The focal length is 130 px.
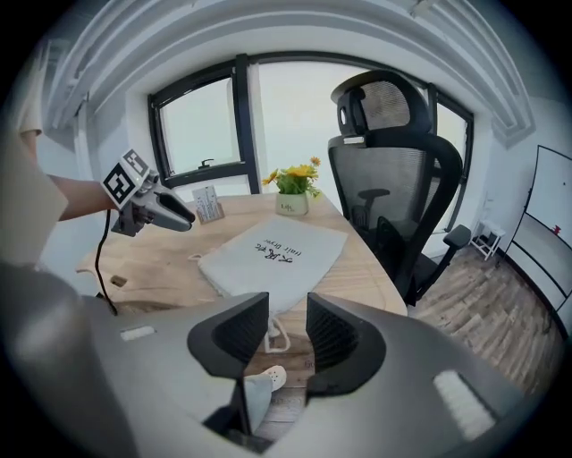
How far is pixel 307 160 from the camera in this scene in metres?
1.011

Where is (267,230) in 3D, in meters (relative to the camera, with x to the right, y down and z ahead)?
(-0.059, 0.011, 0.385)

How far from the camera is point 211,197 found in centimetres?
48.5

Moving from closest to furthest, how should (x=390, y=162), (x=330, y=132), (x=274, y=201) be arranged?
(x=390, y=162), (x=274, y=201), (x=330, y=132)

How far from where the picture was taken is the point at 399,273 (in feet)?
1.223

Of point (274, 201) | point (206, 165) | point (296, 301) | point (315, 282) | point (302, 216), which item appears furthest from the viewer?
point (206, 165)

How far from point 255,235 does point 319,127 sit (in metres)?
0.998

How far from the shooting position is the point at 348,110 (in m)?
0.266

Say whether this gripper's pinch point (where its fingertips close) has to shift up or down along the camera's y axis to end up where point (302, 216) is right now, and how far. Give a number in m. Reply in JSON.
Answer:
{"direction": "up", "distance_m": 0.087}

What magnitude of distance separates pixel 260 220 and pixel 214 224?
0.181 meters

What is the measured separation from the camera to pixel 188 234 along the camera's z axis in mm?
415

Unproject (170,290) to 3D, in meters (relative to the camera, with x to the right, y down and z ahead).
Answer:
(-0.249, 0.135, 0.215)

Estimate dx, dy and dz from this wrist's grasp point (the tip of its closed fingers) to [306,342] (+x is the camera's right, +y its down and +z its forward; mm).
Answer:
(31, 99, 38)

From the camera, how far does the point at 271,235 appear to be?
1.191 feet

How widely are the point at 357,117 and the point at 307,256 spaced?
378mm

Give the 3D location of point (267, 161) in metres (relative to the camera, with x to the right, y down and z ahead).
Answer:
(-0.165, -0.528, 1.020)

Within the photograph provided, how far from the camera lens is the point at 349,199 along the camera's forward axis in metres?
0.604

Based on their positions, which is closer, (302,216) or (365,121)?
(365,121)

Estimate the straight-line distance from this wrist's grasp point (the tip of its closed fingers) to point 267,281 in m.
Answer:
0.125

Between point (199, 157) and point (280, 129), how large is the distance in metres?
0.734

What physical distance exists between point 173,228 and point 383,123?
535 mm

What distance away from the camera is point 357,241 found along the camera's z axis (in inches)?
12.49

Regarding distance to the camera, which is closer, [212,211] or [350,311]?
[350,311]

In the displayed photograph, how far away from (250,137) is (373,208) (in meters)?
0.909

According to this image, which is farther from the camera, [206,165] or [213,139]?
[206,165]

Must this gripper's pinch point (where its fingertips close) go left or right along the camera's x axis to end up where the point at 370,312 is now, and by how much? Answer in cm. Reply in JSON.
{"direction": "right", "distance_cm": 5.7}

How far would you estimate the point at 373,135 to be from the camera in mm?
273
